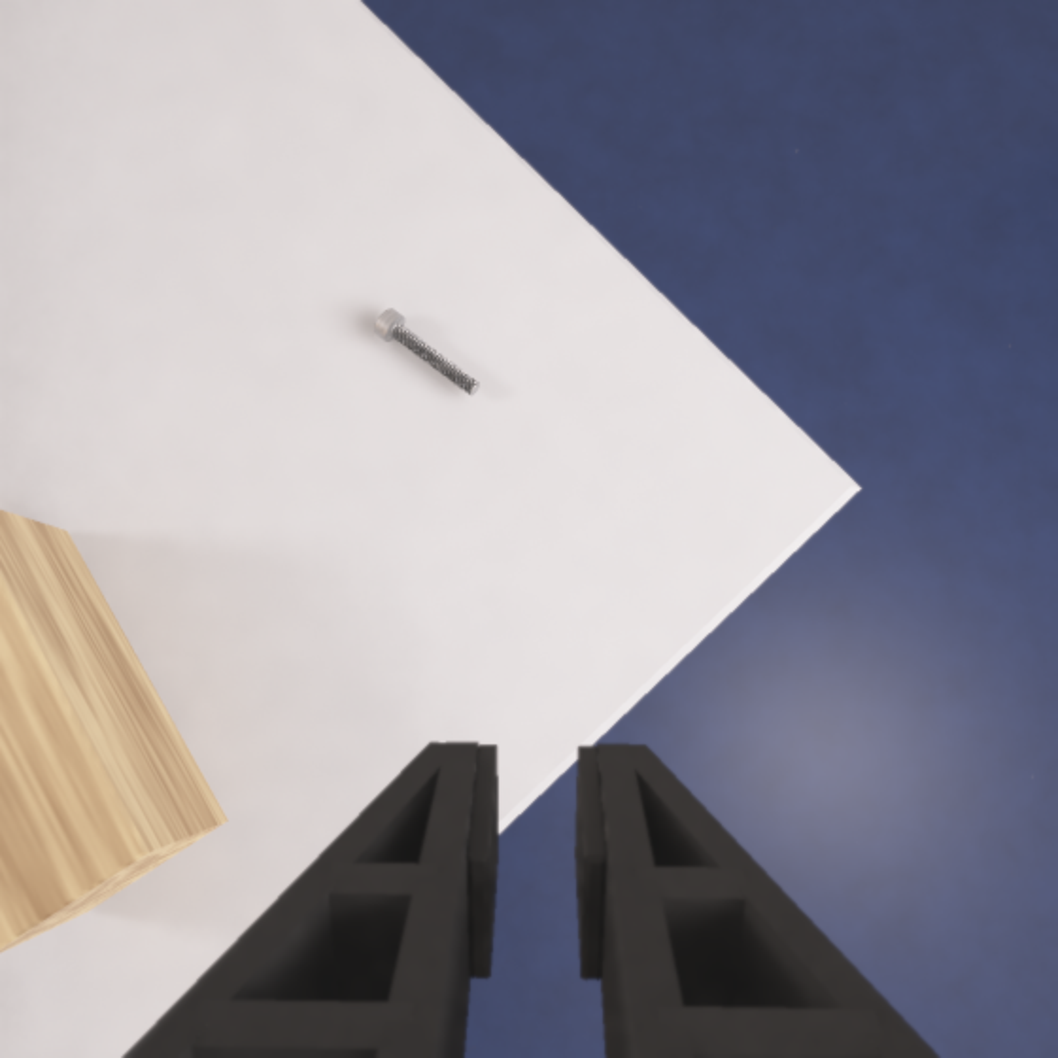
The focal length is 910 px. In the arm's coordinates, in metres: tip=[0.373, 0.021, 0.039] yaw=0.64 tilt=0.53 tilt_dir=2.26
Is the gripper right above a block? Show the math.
Block: at (80, 745)
Spot straight below the gripper: (550, 736)
Error right in the picture: about -0.086 m
Error up in the picture: about -0.001 m
Picture right, in the arm's axes = (cos(yaw), sin(yaw)) = (cos(0.64), sin(0.64)) = (0.802, 0.597)
Picture up, in the arm's axes = (-sin(yaw), cos(yaw)) = (-0.597, 0.802)
Move = error right * picture right + error up * picture up = -0.086 * (0.802, 0.597) + (-0.001) * (-0.597, 0.802) = (-0.068, -0.052) m
Target = tip + move = (0.373, 0.021) + (-0.068, -0.052) = (0.305, -0.031) m
Length of the move = sqrt((-0.068)^2 + (-0.052)^2) = 0.086 m
Lined up (within 0.02 m)? 0.086 >= 0.02, so no
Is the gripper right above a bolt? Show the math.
Bolt: at (397, 331)
Spot straight below the gripper: (550, 736)
Error right in the picture: about -0.038 m
Error up in the picture: about 0.095 m
Picture right, in the arm's axes = (cos(yaw), sin(yaw)) = (cos(0.64), sin(0.64)) = (0.802, 0.597)
Picture up, in the arm's axes = (-sin(yaw), cos(yaw)) = (-0.597, 0.802)
Move = error right * picture right + error up * picture up = -0.038 * (0.802, 0.597) + 0.095 * (-0.597, 0.802) = (-0.087, 0.054) m
Target = tip + move = (0.373, 0.021) + (-0.087, 0.054) = (0.286, 0.075) m
Length of the move = sqrt((-0.087)^2 + 0.054^2) = 0.102 m
Lined up (within 0.02 m)? 0.102 >= 0.02, so no
